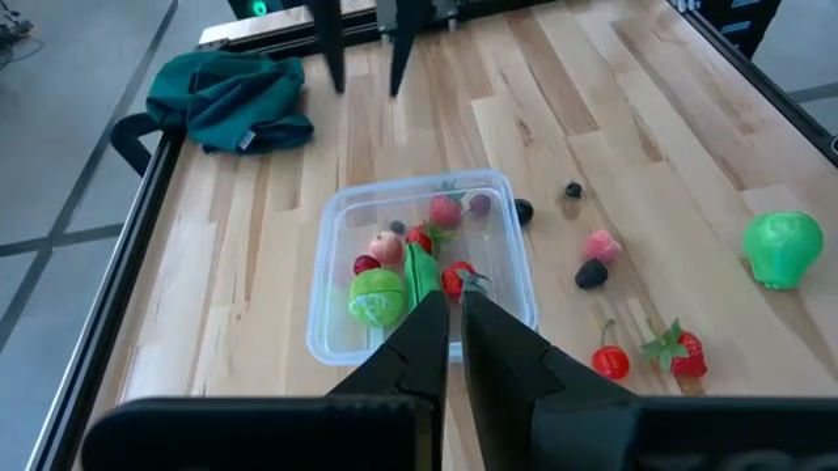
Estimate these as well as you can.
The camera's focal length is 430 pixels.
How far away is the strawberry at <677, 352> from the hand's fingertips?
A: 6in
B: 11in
B

